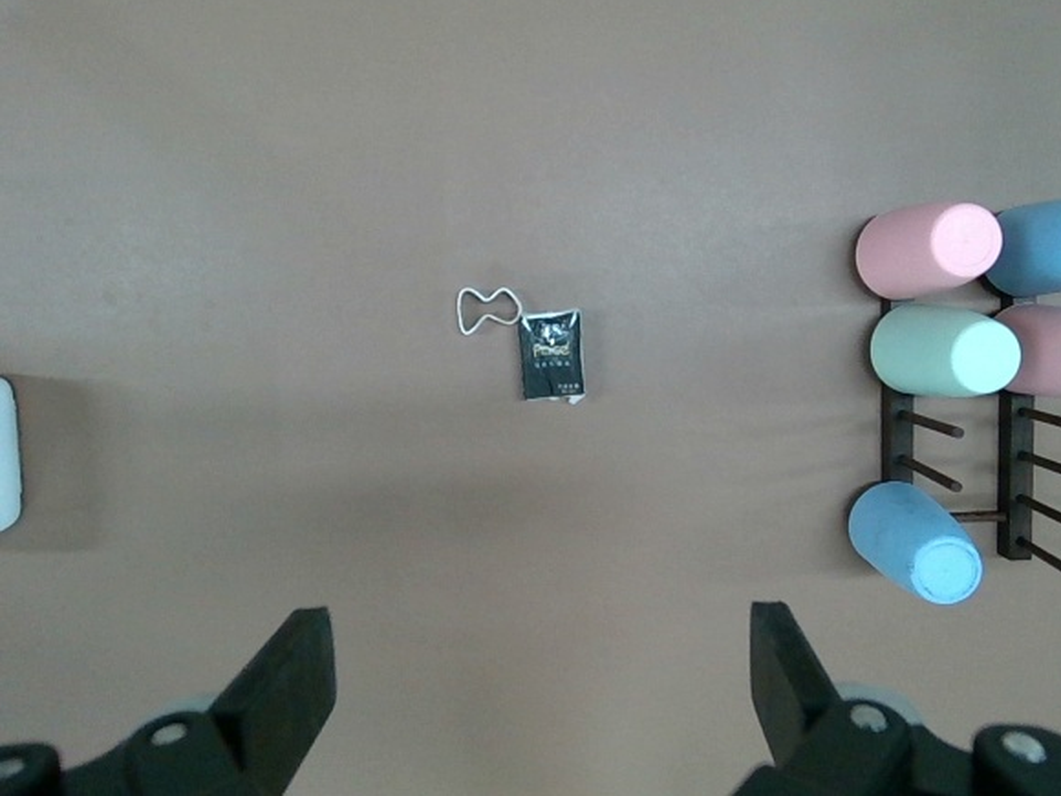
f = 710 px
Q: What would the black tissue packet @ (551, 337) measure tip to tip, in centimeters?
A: Around 7.2 centimeters, longest side.
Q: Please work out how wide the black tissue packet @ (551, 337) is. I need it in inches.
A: 2.0 inches, roughly.
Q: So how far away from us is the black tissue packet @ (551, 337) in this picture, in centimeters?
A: 59.8 centimeters, roughly.
